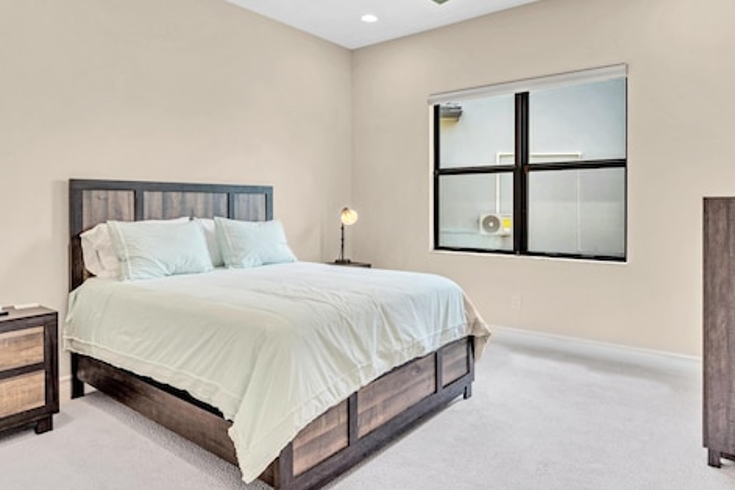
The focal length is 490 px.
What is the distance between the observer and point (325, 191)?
5.12 m

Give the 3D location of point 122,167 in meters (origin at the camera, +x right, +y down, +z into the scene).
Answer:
(-1.71, -0.55, 3.62)

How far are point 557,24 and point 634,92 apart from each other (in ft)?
2.86

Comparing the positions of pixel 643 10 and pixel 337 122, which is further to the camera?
pixel 337 122

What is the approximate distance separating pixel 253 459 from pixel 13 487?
3.90 feet

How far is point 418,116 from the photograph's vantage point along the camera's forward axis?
15.8 feet

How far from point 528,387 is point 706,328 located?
4.29ft

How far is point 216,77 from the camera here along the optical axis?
411 centimetres

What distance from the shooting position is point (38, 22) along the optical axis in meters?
3.19

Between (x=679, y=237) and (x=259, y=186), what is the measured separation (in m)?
3.43

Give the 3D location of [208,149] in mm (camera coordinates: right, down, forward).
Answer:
(-1281, -786, 4109)

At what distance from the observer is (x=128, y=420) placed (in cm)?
295

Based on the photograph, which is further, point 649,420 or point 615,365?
point 615,365

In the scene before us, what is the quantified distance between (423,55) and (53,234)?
3.43m

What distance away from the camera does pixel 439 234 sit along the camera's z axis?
4909 mm

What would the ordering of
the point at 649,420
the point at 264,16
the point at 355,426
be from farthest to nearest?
the point at 264,16
the point at 649,420
the point at 355,426

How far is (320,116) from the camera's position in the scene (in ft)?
16.5

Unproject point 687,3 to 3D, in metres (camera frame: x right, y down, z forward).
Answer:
(2.26, -1.71, 3.23)

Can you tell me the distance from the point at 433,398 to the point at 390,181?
278cm

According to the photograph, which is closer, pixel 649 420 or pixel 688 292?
pixel 649 420

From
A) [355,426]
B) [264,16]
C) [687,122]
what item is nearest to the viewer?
[355,426]

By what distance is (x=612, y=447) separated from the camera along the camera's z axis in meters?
2.40

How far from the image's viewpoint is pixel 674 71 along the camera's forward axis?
331 centimetres
